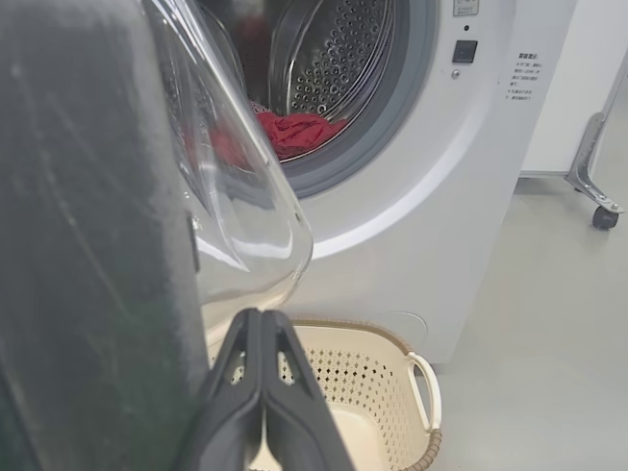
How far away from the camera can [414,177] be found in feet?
1.739

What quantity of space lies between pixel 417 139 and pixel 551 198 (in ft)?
2.919

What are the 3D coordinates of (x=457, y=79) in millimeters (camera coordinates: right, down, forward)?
(136, -151, 478)

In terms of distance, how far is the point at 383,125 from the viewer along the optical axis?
19.35 inches

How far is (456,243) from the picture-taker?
57.3 cm

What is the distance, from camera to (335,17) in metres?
0.715

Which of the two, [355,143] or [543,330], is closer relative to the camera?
[355,143]

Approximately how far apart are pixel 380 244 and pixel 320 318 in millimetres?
122

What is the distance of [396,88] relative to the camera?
0.473m

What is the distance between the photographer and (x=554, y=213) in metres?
1.194

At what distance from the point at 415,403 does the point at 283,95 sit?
0.500 metres

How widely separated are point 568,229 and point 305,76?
0.730 metres

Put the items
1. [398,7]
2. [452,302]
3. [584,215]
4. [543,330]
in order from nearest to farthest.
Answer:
[398,7]
[452,302]
[543,330]
[584,215]

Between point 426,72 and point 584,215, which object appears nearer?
point 426,72

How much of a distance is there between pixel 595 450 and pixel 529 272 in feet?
1.300

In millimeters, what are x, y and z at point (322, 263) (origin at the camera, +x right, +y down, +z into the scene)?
(9, 33, 557)

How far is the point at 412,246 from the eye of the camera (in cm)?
56.4

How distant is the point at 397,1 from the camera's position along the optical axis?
1.461 feet

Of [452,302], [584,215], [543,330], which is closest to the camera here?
[452,302]

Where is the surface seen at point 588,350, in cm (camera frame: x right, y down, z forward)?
(42.4, 17.9, 79.4)

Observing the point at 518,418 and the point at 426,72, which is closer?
the point at 426,72

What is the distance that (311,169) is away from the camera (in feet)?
1.664

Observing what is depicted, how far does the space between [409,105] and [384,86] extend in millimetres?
33
